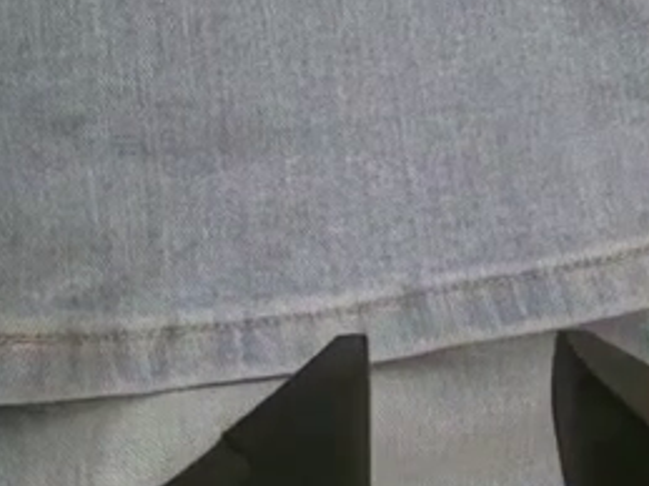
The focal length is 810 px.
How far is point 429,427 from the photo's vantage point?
18.2cm

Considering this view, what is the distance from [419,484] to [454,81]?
0.09 metres

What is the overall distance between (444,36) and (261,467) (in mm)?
141

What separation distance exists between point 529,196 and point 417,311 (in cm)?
3.8

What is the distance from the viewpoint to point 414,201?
184 mm

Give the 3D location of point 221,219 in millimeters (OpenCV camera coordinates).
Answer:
(-22, -5, 182)

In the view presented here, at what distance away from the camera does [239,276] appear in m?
0.18

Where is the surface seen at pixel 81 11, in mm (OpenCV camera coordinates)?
(-54, -52, 185)

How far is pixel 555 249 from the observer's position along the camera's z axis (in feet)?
0.61

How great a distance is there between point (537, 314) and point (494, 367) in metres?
0.02

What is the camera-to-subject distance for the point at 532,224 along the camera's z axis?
0.614 ft

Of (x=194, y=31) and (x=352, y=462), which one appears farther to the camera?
(x=194, y=31)

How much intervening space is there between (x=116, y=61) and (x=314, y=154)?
0.05 meters

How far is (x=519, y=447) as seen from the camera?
0.19m

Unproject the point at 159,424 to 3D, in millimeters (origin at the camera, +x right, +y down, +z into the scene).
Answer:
(-35, 39, 177)

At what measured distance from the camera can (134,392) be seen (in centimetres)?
17.5

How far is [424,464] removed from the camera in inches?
7.16

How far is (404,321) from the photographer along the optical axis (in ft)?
0.59

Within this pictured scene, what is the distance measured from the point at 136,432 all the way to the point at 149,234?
0.04 metres

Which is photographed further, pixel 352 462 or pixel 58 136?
pixel 58 136

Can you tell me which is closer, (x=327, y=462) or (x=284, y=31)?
(x=327, y=462)
